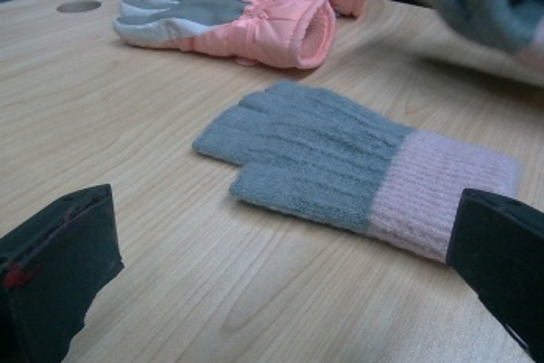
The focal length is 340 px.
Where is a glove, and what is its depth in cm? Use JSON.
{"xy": [275, 33], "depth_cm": 24.1}
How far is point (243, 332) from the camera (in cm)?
12.1
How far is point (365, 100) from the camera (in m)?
0.241
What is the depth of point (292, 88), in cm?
22.6
